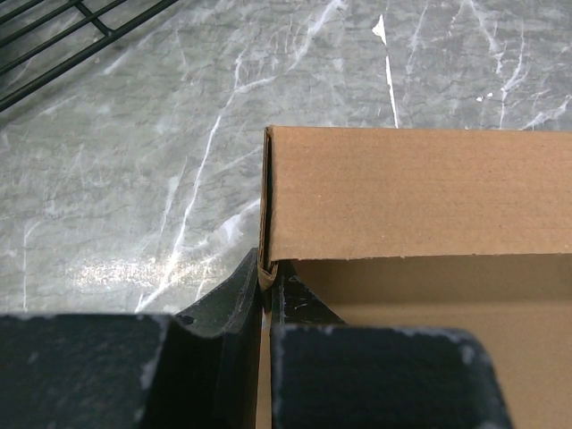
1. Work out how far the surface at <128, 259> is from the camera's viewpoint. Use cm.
19.5 cm
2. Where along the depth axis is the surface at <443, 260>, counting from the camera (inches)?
7.7 in
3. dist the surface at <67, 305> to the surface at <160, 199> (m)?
0.074 m
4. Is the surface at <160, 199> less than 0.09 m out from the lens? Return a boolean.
false
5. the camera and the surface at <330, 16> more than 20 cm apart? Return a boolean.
true
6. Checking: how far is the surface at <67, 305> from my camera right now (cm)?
18.4 cm
